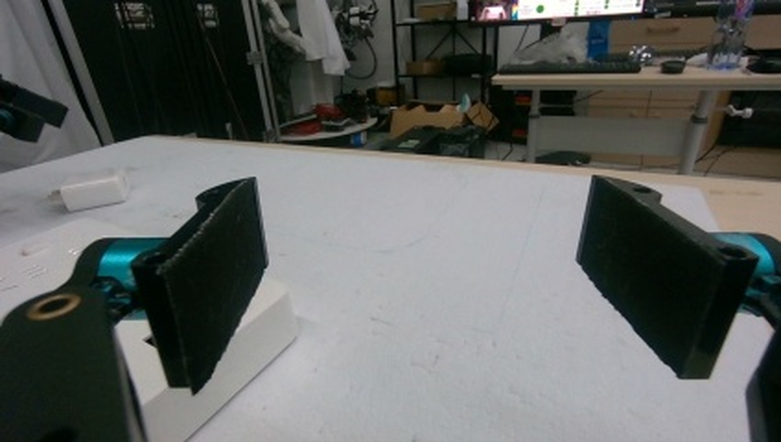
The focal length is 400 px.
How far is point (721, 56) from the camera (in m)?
1.160
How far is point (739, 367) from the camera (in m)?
0.177
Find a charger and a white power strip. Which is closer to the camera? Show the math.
Charger: pixel (93, 188), depth ≈ 39.3 cm
White power strip: pixel (39, 260), depth ≈ 24.3 cm
Comparison: 24.3 < 39.3
Closer to the camera: white power strip
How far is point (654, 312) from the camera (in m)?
0.081
